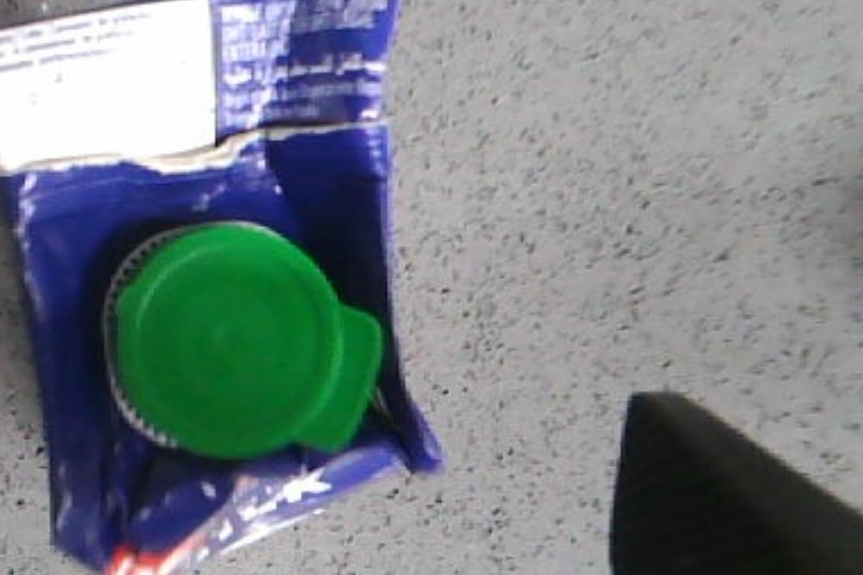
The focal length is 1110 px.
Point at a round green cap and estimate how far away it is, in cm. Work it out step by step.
Pixel: (236, 338)
Edge pixels: (105, 341), (383, 341)
Size in pixels = 383 - 105 = 278 px
Physical size ~ 4.0 cm
Depth = focal length * physical size / size in pixels = 1110 * 4.0 / 278 = 16.0 cm
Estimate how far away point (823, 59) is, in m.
0.392
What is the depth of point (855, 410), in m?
0.360
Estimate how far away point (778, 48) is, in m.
0.392
